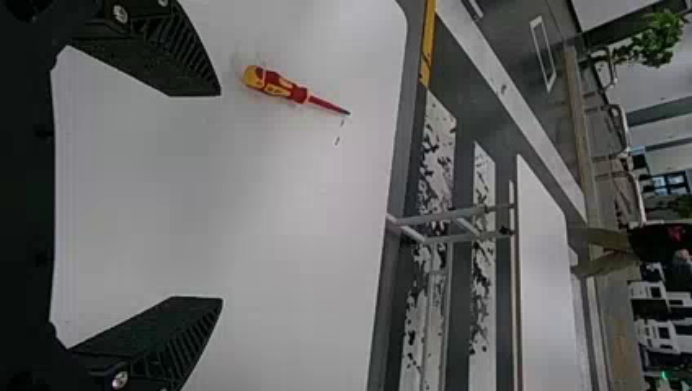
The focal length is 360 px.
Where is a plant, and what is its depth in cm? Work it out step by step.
Position in the image: (647, 51)
Endpoints: (640, 32), (671, 60)
Size in pixels = sqrt((671 - 640)^2 + (60 - 32)^2) = 42 px
Real size ≈ 75.0 cm
Depth = focal length * real size / size in pixels = 360 * 75.0 / 42 = 642.9 cm
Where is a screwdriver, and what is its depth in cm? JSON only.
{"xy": [263, 80], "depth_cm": 45.1}
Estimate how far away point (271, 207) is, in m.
0.457
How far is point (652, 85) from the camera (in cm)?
762.4
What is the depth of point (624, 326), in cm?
550.6
